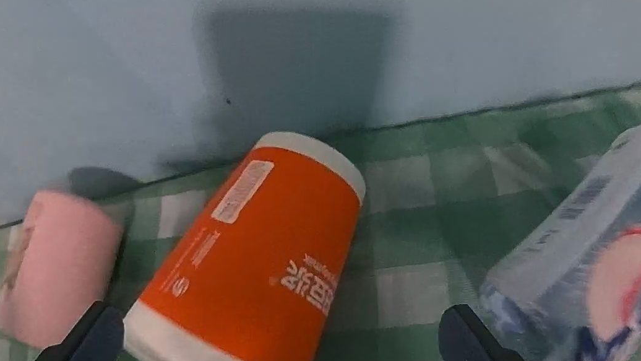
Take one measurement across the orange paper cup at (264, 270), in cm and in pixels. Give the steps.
Physical size ~ 6.6 cm
Endpoints: (179, 240), (333, 295)
Apparent size = sqrt((333 - 179)**2 + (295 - 240)**2) = 164 px
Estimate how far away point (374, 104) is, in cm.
20.2
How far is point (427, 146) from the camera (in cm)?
20.0
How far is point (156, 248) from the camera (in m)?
0.24
